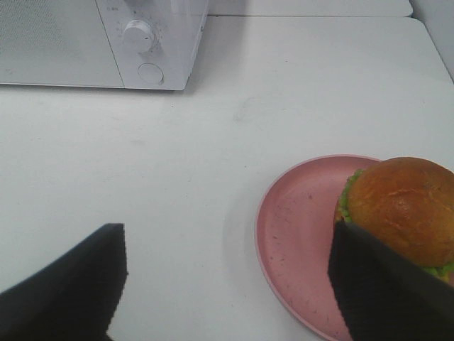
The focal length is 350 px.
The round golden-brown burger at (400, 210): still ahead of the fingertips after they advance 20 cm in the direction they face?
No.
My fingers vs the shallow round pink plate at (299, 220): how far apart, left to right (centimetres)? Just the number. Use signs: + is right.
8.5
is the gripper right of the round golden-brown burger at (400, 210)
No.
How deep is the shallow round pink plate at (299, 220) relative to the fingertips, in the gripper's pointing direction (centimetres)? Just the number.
23.9
